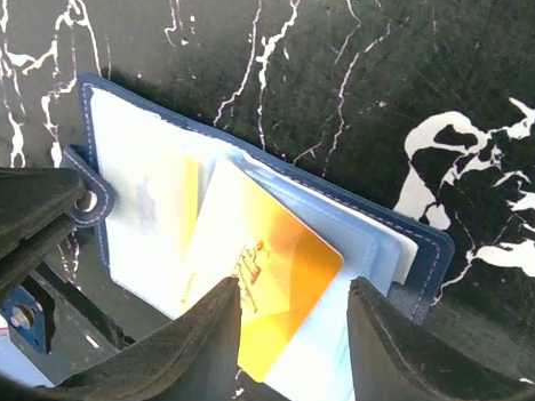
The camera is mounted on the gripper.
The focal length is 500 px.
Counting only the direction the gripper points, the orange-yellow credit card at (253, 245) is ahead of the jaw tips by 2.5 centimetres.
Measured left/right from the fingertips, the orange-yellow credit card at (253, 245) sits 0.8 centimetres left.
